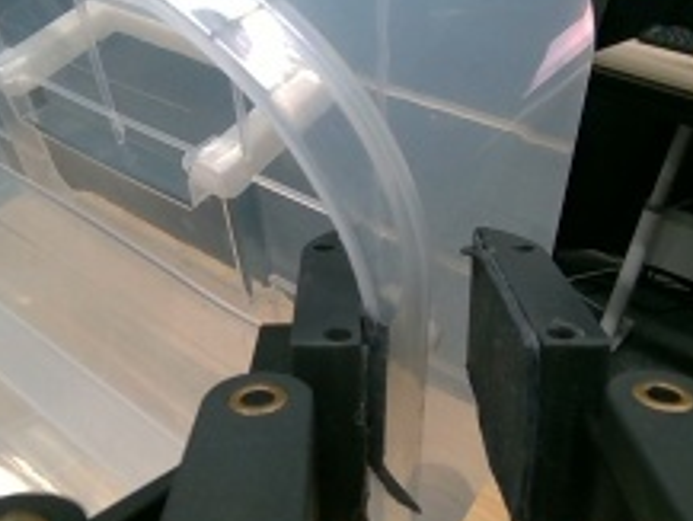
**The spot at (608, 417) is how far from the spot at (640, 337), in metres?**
Roughly 1.830 metres

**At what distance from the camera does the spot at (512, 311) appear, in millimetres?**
Roughly 84 millimetres

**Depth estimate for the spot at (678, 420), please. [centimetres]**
Roughly 6.9 centimetres

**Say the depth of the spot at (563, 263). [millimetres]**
Roughly 2003 millimetres

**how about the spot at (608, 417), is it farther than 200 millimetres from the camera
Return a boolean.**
False

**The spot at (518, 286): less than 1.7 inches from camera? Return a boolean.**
False

